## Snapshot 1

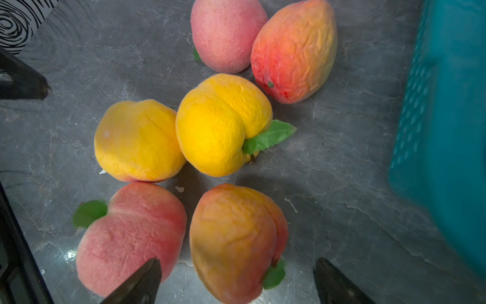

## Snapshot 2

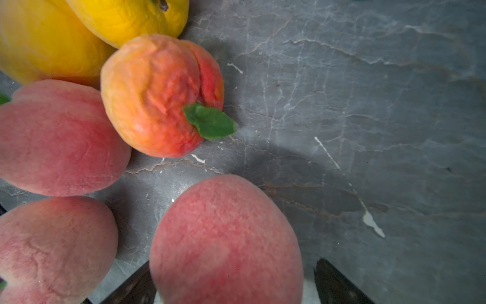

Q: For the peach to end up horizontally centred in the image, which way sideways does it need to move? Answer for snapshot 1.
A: Right.
